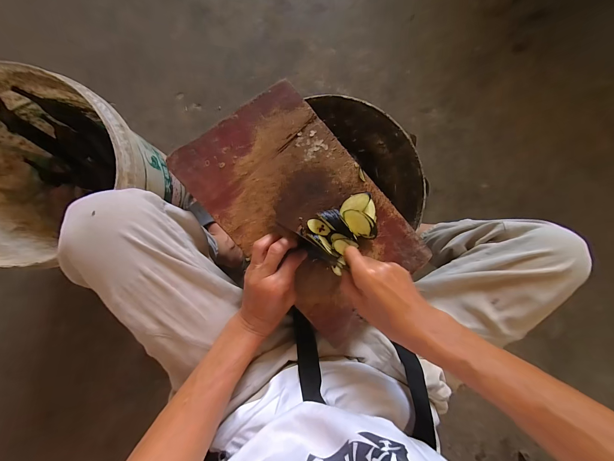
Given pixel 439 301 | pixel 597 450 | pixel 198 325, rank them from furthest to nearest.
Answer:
pixel 439 301
pixel 198 325
pixel 597 450

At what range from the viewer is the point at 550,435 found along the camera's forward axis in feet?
0.78

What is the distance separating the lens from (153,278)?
0.30 m

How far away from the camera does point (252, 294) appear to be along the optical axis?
0.34 metres

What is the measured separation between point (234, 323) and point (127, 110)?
0.61 metres

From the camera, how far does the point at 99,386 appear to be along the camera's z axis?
2.393ft

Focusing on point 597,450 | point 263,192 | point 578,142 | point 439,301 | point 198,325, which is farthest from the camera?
point 578,142

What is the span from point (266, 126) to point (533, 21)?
92.6 centimetres

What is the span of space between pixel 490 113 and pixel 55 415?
1441mm

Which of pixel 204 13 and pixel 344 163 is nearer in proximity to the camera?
pixel 344 163

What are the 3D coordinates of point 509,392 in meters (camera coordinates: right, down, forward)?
(0.189, 0.151, 0.247)

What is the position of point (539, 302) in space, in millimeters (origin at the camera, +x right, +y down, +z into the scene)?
(320, 99, 364)

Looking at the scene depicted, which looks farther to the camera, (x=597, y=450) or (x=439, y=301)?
(x=439, y=301)

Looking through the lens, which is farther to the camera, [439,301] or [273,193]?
[439,301]

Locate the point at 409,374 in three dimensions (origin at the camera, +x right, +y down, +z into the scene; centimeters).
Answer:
(14.2, 20.0, 36.7)

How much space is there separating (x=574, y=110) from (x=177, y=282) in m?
1.09

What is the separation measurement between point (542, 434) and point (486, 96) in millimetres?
815

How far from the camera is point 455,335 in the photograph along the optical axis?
0.917 ft

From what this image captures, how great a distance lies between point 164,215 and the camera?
339 millimetres

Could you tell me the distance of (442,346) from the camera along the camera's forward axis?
0.27 m

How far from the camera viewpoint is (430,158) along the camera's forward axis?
0.76 m

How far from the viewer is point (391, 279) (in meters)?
0.29

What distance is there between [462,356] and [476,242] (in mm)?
258
